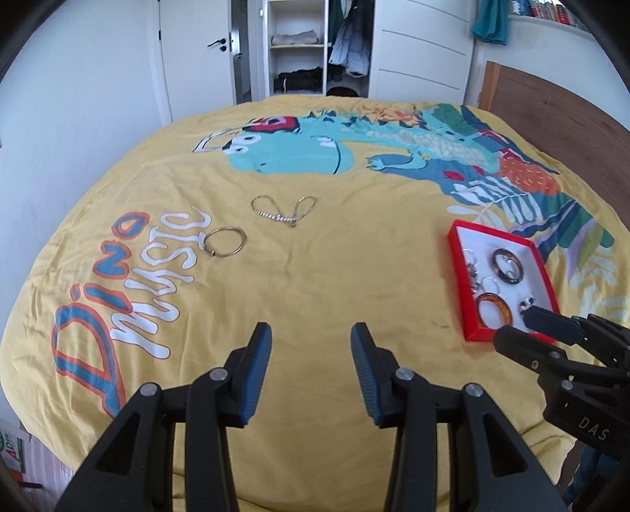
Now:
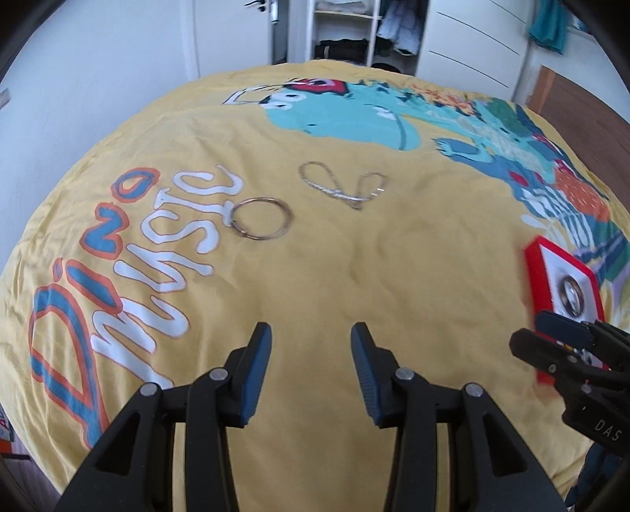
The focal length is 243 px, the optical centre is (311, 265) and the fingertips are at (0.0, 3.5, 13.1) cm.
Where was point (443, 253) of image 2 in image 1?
[361, 249]
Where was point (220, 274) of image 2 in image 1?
[198, 280]
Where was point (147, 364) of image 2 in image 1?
[151, 342]
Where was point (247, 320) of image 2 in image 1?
[216, 306]
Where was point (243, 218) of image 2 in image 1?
[212, 243]
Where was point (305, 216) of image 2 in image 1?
[255, 237]
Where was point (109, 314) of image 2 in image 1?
[123, 314]
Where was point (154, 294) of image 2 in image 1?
[155, 297]
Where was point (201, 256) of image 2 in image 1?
[185, 271]
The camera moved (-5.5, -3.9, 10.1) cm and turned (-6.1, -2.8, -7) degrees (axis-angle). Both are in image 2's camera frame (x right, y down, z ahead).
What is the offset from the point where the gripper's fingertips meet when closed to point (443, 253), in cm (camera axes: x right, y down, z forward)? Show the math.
Same point in image 1: (361, 249)
Lens distortion: too large to triangulate
Depth by eye ≈ 24.7 cm
Right of the camera ≈ 15.0 cm
Down from the camera ≈ -1.4 cm
From the fingertips = (right, down, depth) - fingertips = (15.0, -1.4, 24.7) - (0.0, 3.5, 13.1) = (15.0, -4.9, 11.6) cm
Between the fingers? no
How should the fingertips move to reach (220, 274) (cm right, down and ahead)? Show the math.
Same point in image 1: (198, 280)
Lens distortion: small
With the camera's turn undone = (198, 280) rotated by (6.1, 2.8, 7) degrees = (213, 241)
Parallax in y = 241 - 274 = -33 px
Pixels from centre = 241 - 265 = -24 px
Depth = (focal length · move down - pixels from centre · move ahead) / parallax = (243 · (-3.9) - (-24) · 10.1) / (-33) = (-947.7 - (-242.4)) / (-33) = -705.3 / (-33) = 21.4 cm
Right of the camera ≈ -8.5 cm
Down from the camera ≈ 0.8 cm
From the fingertips = (right, down, depth) - fingertips = (-8.5, 0.8, 21.4) - (0.0, 3.5, 13.1) = (-8.5, -2.7, 8.3) cm
Between the fingers? no
